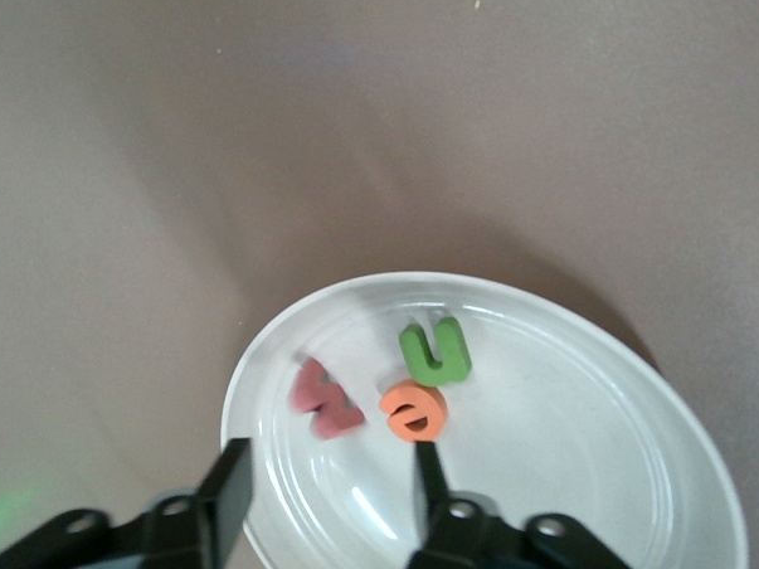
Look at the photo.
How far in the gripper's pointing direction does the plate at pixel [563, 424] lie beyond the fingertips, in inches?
0.6 in
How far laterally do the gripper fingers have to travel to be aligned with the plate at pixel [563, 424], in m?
right by 0.083 m
